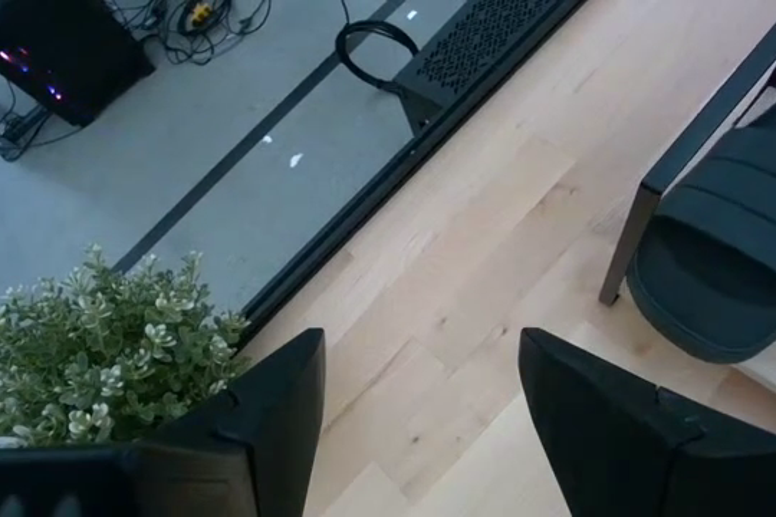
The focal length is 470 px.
Would the black slide at (732, 266) be in the half of this photo touching the neighbouring image if the neighbour went on the right? yes
Suppose the picture is rotated 360 degrees. Which side of the gripper would the strap at (690, 207) then be on, left or right? right
